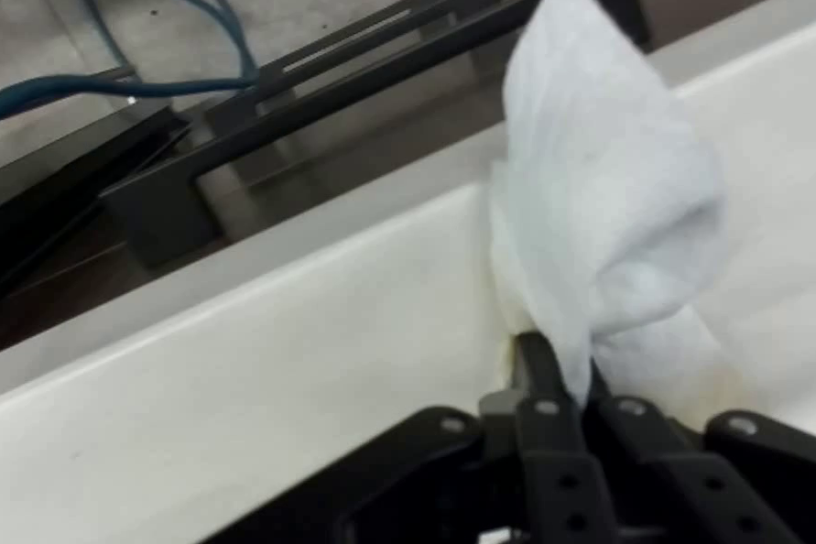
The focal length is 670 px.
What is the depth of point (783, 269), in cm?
17.4
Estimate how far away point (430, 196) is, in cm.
15.8
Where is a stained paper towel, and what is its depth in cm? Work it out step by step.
Location: (605, 185)
Edge pixels: (490, 209), (724, 191)
Size in the image = √((724 - 490)² + (209 - 191)²) = 235 px
Actual size ≈ 5.2 cm
Distance from the camera = focal length × actual size / size in the image = 670 × 5.2 / 235 = 14.8 cm
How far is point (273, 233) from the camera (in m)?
0.183
